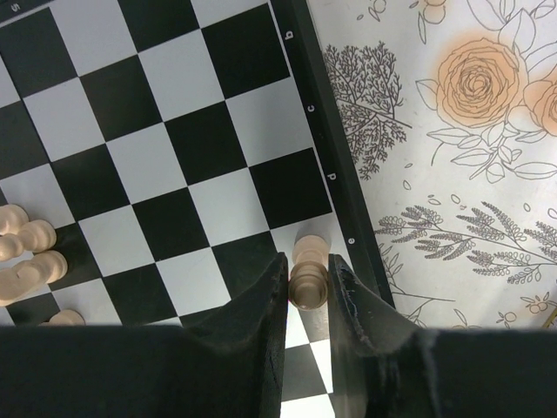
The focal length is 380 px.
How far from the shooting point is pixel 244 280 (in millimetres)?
191

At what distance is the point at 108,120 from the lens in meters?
0.185

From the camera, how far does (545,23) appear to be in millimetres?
154

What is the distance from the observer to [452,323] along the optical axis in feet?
0.634

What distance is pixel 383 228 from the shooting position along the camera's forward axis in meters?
0.188

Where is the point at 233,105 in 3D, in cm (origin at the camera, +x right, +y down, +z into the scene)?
(-2.0, -4.6, 17.2)

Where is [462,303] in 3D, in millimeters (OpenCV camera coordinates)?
(97, 50, 189)

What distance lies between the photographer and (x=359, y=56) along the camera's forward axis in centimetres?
17.2

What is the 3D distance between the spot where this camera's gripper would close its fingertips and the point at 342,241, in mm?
34

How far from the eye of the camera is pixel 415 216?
0.184 meters

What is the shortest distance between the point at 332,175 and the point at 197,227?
7.1 centimetres

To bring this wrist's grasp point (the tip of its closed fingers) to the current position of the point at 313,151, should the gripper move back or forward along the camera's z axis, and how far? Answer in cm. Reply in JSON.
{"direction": "forward", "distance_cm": 2.1}

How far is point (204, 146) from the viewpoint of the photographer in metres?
0.179

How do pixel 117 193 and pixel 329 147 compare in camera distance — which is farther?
pixel 117 193

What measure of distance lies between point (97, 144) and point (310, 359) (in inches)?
5.93

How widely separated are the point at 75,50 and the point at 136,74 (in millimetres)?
31

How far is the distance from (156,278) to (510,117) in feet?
0.624

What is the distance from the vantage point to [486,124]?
0.550 ft

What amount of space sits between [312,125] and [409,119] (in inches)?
1.88

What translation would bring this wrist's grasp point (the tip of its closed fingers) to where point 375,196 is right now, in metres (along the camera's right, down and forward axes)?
(0.036, -0.026, 0.037)

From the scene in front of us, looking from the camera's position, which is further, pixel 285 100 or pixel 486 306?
pixel 486 306

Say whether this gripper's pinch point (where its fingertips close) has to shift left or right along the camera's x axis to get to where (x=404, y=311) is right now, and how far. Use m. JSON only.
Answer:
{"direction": "right", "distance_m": 0.055}

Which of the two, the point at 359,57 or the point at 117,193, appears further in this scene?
the point at 117,193

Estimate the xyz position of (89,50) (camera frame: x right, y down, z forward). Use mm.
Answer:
(-86, -72, 179)
